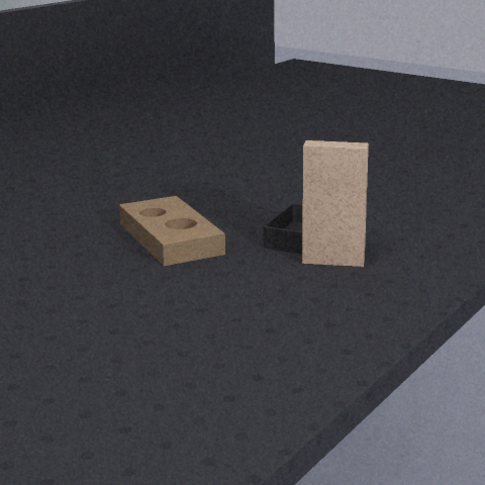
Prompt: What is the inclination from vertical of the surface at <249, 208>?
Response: Around 90 deg

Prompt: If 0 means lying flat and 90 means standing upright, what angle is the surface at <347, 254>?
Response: Around 90 deg

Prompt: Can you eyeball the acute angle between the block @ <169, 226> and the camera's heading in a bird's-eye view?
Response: Around 25 deg

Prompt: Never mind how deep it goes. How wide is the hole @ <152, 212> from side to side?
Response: Around 0.030m

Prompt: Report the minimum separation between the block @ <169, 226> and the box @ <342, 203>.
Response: Around 0.084m

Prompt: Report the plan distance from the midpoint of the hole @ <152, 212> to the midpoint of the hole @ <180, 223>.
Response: Around 0.050m

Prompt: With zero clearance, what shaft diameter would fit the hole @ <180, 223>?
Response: Around 0.034m

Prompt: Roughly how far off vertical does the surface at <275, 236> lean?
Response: Around 0 deg

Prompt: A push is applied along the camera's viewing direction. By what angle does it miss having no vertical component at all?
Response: Around 21 deg

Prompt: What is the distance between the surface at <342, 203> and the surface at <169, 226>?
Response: Around 0.202m

